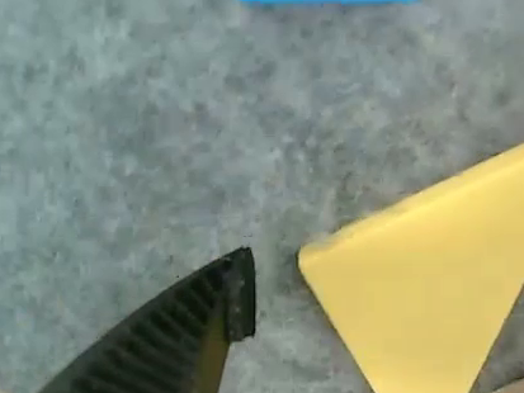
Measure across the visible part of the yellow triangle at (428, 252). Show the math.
Actual size ≈ 4.2 cm
Opposite edges: (363, 219), (515, 297)
Size in pixels = sqrt((515 - 363)^2 + (297 - 219)^2) = 171 px
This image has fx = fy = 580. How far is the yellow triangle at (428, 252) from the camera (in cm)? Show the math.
Distance = focal length * actual size / size in pixels = 580 * 4.2 / 171 = 14.2 cm
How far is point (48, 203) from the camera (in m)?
0.14
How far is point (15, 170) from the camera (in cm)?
13.8
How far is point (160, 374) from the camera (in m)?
0.09
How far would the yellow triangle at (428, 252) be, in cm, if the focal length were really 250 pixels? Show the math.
Distance = focal length * actual size / size in pixels = 250 * 4.2 / 171 = 6.1 cm
